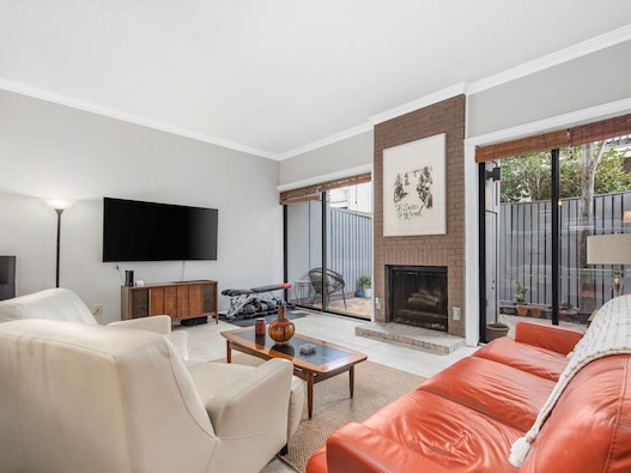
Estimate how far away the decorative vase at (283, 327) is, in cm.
247.7
